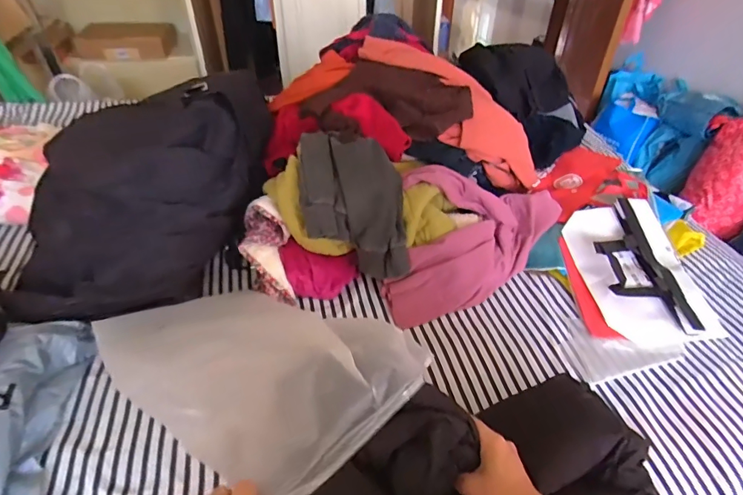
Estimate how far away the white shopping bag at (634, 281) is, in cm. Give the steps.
Edge pixels: (595, 207), (678, 343)
Actual span ~ 33.9 cm
Span in pixels = sqrt((678 - 595)**2 + (343 - 207)**2) = 159 px
Focal length ~ 440 px
Depth = focal length * actual span / span in pixels = 440 * 33.9 / 159 = 93.8 cm
